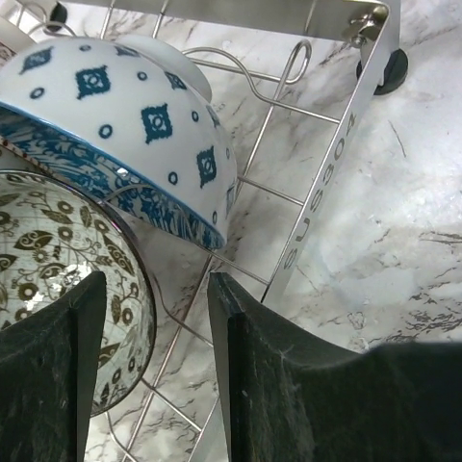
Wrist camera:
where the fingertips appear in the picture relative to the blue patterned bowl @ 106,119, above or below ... below
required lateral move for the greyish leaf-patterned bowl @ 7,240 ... left
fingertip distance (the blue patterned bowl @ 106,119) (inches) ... 2.6
